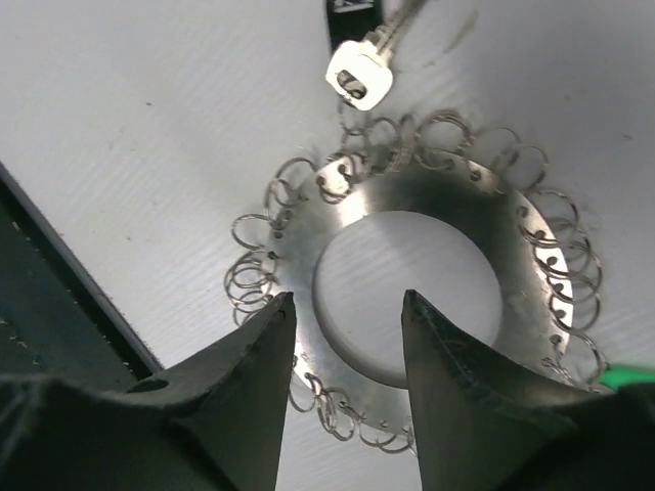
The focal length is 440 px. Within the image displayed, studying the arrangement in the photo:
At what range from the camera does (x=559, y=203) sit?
0.167m

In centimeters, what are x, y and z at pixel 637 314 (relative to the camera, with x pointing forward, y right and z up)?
(17.0, 12.5, -2.8)

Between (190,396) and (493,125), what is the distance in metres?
0.147

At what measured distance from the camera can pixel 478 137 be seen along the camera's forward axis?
0.169 meters

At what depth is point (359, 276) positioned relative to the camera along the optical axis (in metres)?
0.205

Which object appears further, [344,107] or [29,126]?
[29,126]

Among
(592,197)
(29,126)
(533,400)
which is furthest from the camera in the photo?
(29,126)

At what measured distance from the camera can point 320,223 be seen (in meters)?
0.202

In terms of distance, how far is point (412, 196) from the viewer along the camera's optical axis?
0.183 metres

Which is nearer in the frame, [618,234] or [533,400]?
[533,400]

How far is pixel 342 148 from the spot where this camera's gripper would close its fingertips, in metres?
0.072

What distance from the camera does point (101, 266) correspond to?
0.257 m

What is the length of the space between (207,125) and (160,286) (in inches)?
3.77

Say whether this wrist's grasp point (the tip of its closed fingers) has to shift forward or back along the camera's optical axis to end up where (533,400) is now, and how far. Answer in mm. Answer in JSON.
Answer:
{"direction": "back", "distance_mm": 87}

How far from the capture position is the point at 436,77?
16.8 centimetres

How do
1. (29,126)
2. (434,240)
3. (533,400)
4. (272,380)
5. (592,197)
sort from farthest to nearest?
1. (29,126)
2. (434,240)
3. (592,197)
4. (272,380)
5. (533,400)

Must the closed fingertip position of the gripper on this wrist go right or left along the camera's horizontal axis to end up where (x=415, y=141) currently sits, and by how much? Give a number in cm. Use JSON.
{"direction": "right", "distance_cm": 2.8}

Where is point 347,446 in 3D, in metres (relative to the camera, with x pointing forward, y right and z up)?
(0.240, 0.011, -0.110)

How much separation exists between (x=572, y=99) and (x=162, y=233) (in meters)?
0.198

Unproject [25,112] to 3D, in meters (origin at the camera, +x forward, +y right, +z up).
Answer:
(0.239, -0.158, 0.070)

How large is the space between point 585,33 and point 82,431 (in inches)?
7.04

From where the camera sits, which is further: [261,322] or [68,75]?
[68,75]

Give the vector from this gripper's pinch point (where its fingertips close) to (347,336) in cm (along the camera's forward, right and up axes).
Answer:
(6.9, 0.3, -2.6)

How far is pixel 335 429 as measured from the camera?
0.239 meters

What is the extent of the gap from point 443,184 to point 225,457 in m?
0.138

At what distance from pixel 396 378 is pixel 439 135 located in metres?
0.119

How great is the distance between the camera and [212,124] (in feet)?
0.674
